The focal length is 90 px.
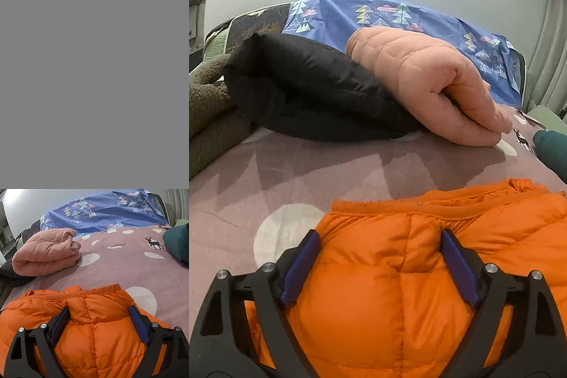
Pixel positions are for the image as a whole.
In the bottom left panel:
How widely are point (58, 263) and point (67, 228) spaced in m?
0.165

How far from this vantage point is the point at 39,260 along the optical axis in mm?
211

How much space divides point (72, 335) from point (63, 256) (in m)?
0.194

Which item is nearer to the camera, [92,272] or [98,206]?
[92,272]

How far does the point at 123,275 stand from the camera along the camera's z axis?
169 mm

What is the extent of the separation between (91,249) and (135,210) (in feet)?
2.295

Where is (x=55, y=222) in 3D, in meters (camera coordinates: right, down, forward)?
(-0.467, -0.710, 0.792)

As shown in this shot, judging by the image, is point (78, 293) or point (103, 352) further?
point (78, 293)

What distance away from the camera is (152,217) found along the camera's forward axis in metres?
0.566

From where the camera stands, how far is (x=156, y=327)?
61mm

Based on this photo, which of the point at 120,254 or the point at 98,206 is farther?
the point at 98,206

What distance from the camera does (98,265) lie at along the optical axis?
0.213 m

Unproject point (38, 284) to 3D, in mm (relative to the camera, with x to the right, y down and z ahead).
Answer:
(-179, 2, 249)

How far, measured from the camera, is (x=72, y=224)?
0.765 meters

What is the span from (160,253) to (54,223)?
3.546ft

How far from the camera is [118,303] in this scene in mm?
112

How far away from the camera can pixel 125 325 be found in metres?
0.091
